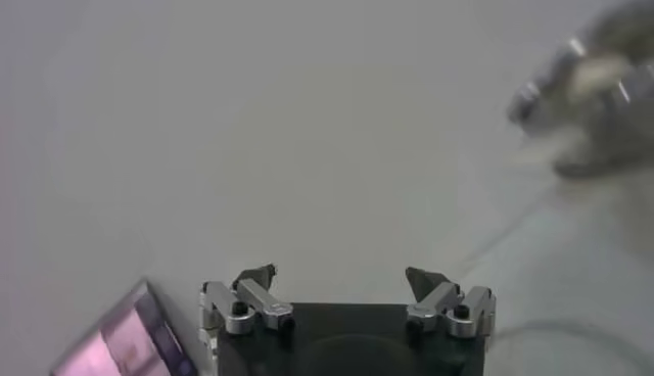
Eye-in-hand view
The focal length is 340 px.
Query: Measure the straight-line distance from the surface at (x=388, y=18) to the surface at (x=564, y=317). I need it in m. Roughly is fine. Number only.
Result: 0.57
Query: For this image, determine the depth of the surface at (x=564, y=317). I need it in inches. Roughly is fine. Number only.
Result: 15
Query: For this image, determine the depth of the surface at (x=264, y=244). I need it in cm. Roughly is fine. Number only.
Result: 75
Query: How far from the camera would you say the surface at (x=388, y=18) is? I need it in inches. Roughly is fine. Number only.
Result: 25
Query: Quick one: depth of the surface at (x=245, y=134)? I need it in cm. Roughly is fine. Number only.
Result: 73
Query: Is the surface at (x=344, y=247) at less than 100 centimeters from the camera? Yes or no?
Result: Yes.
